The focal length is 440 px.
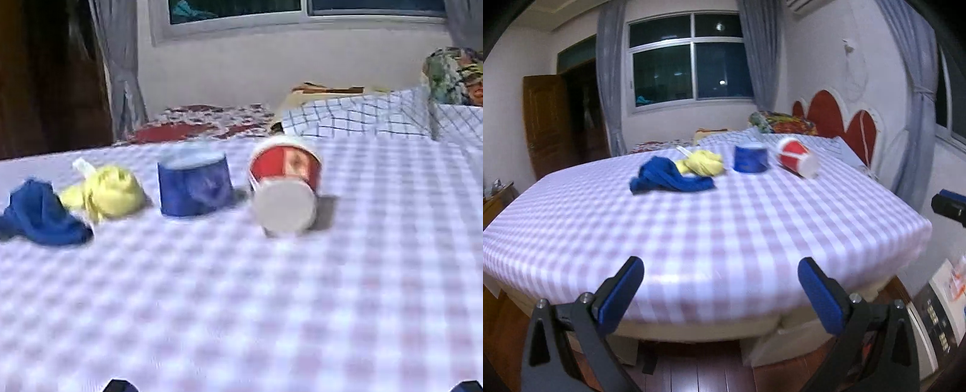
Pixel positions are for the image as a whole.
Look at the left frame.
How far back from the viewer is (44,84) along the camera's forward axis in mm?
3025

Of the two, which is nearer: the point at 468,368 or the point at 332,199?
the point at 468,368

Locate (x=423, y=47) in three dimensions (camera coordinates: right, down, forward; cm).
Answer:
(95.4, -84.4, 215.1)

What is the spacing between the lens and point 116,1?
2315mm

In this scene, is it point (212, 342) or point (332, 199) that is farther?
point (332, 199)

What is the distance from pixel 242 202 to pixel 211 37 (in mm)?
2199

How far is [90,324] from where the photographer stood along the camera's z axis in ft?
0.93

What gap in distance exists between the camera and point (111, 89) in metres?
2.52

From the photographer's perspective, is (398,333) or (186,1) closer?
(398,333)

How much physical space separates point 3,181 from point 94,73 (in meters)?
2.47

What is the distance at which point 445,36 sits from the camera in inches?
82.62

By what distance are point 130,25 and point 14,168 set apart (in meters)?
1.95

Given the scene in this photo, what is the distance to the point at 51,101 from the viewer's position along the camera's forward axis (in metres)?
3.08

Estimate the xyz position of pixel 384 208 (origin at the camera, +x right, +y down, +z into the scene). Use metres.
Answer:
(0.134, 0.010, 0.401)

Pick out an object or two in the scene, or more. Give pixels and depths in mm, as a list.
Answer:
- crumpled yellow wad (108, 196): 443 mm
- blue cup (195, 185): 419 mm
- checked worktop (287, 344): 239 mm
- blue rag (36, 220): 423 mm
- red paper cup (284, 190): 357 mm

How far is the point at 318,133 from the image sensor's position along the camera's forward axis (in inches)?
51.76

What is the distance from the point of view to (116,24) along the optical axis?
2372 millimetres

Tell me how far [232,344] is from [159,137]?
169.2 centimetres
